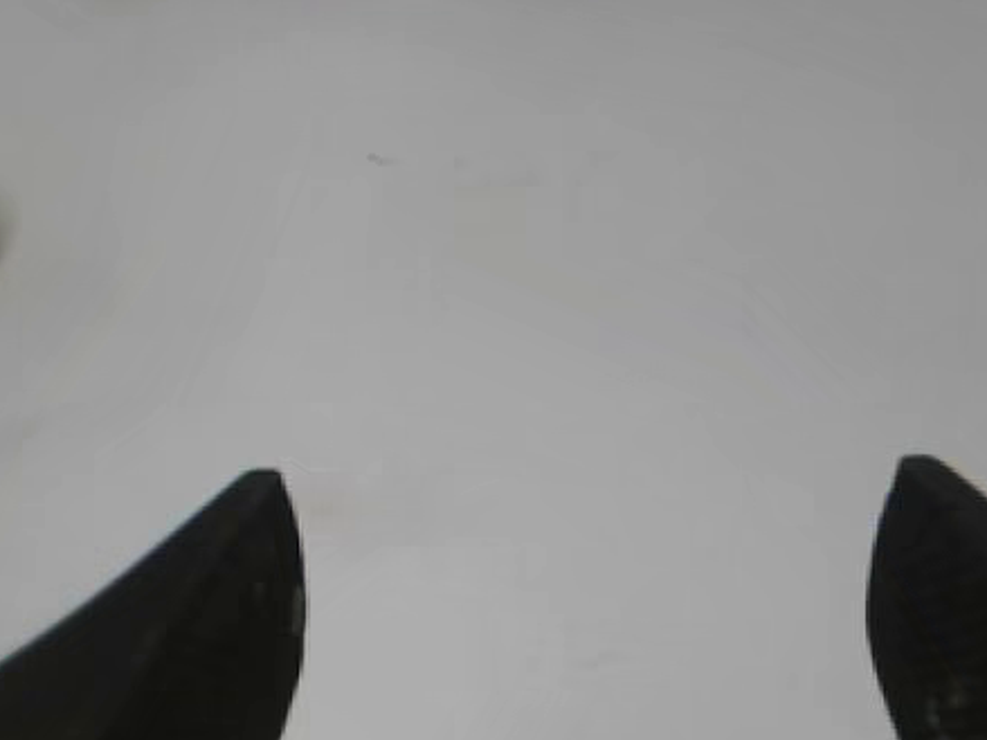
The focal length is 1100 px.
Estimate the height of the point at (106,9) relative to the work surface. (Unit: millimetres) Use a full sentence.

Relative to the work surface, the height of the point at (106,9) is 0 mm.

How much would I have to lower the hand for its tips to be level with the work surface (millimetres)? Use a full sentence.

The tool tip's height over the work surface is 205 mm.

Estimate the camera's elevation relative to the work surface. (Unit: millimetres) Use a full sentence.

The lens's height over the work surface is 317 mm.

